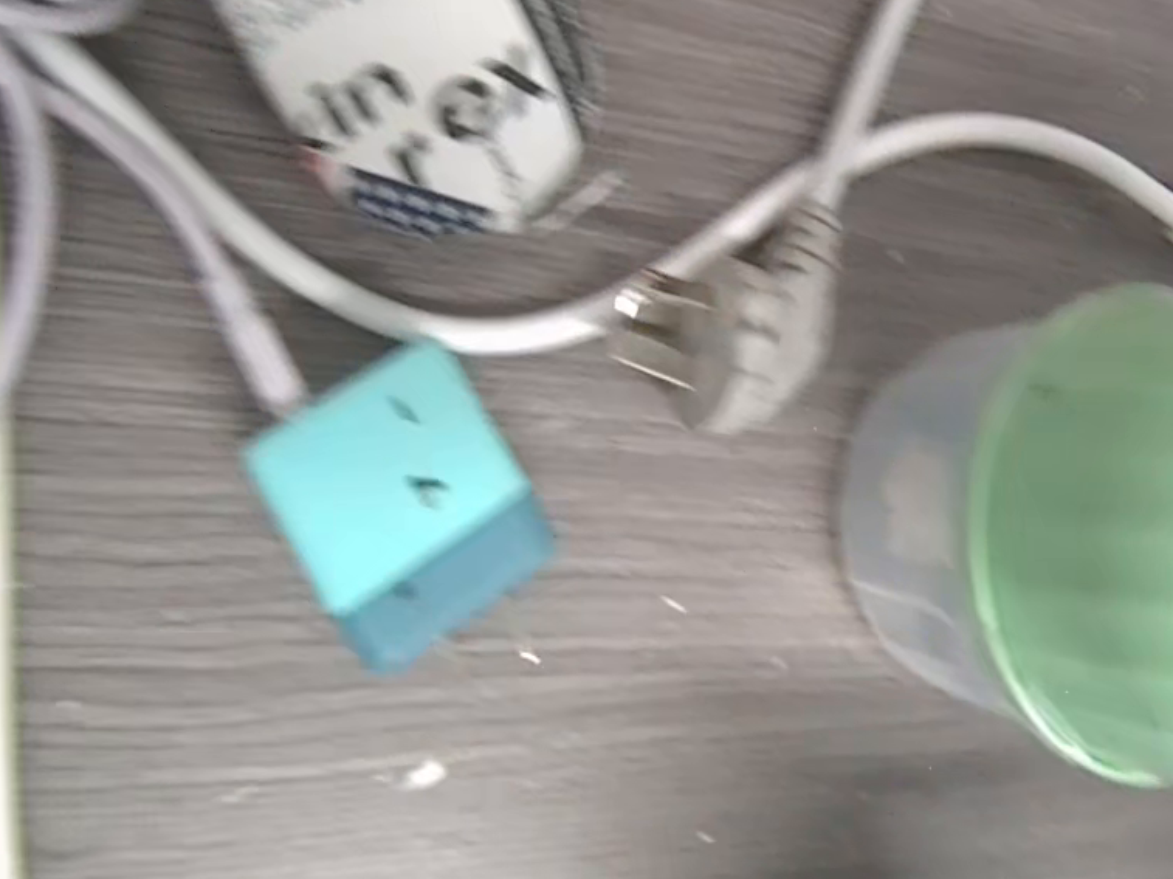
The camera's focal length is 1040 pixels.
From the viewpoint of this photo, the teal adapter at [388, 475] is 7 inches away.
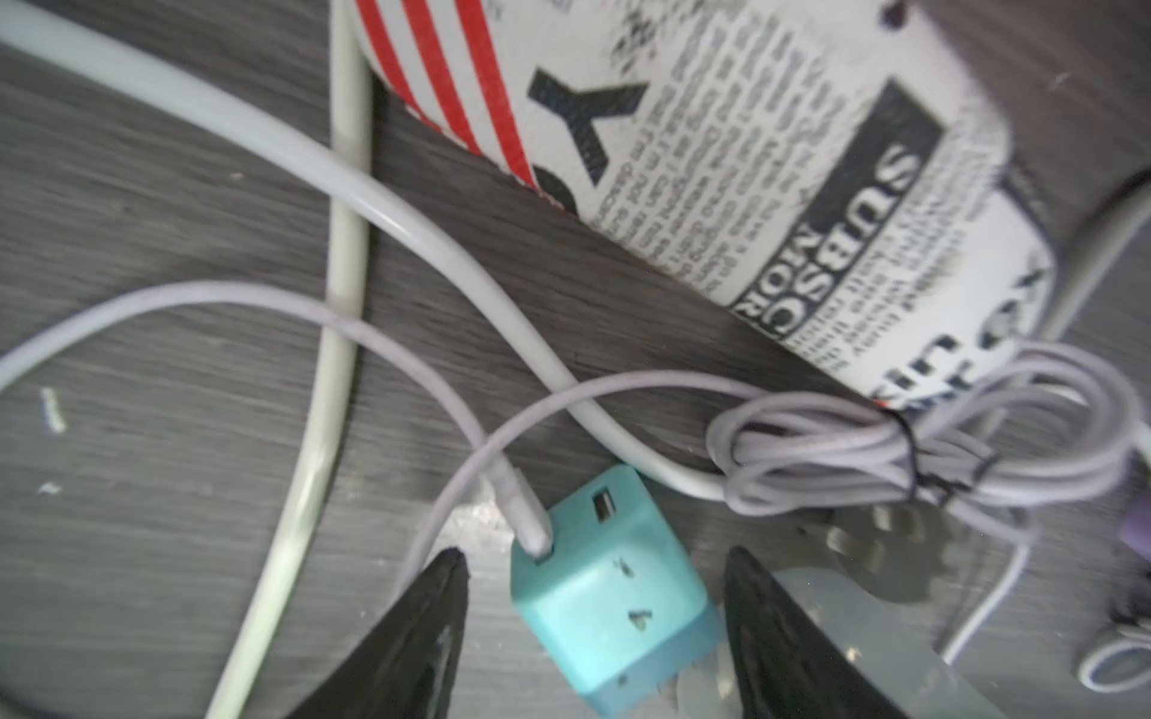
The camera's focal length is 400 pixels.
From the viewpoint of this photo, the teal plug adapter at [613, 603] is 3 inches away.
